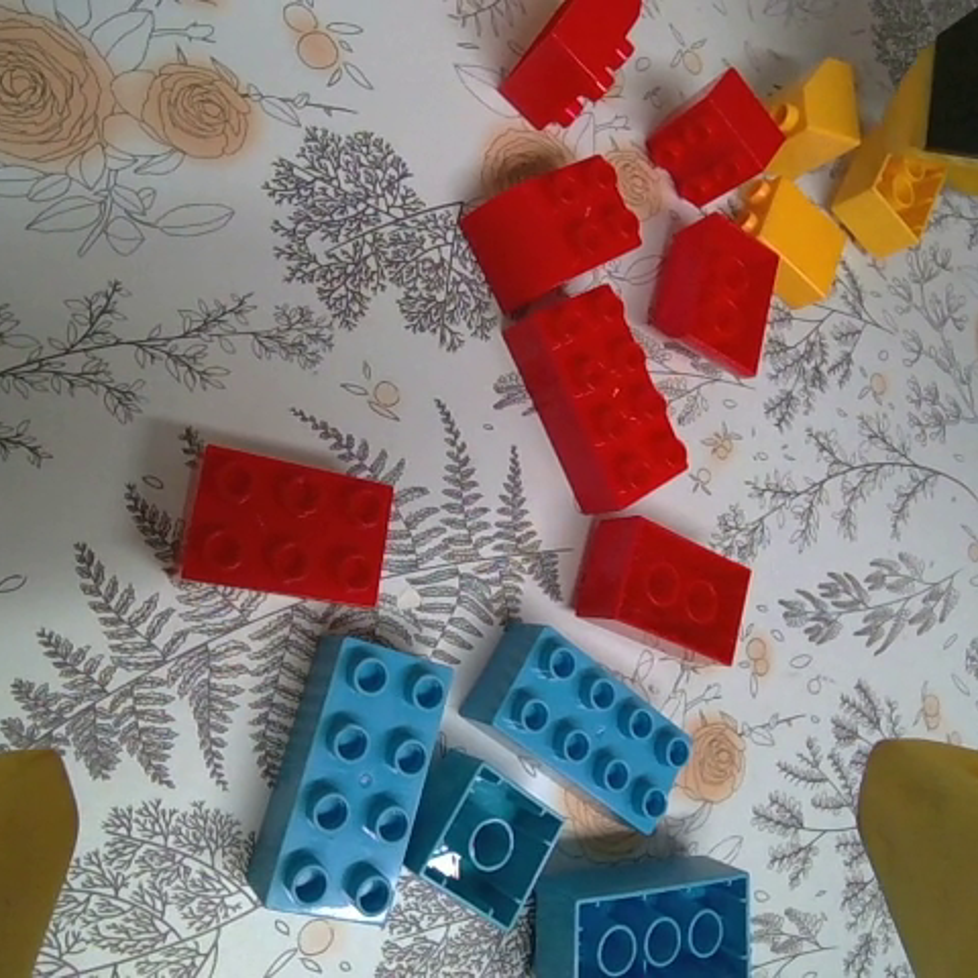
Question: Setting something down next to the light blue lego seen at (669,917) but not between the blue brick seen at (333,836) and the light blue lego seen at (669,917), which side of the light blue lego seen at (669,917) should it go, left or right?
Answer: Right

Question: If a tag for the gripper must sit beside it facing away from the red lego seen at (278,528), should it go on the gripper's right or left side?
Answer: Right

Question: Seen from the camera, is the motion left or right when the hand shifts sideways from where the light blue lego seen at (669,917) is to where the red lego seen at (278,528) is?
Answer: Left

